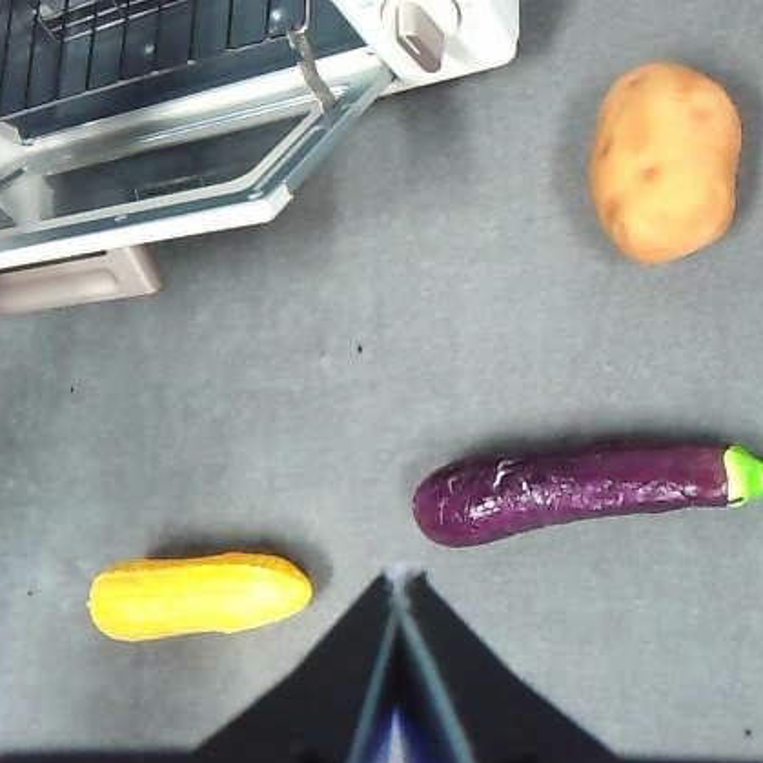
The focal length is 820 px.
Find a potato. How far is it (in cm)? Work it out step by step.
Location: (665, 162)
Opposite edges: (655, 260), (674, 65)
Apparent span = √((674 - 655)² + (260 - 65)²) = 196 px
Physical span ≈ 8.6 cm
Depth = focal length × physical span / apparent span = 820 × 8.6 / 196 = 36.0 cm
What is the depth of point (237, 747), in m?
0.078
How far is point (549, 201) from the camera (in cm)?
43.1
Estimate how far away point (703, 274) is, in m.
0.393
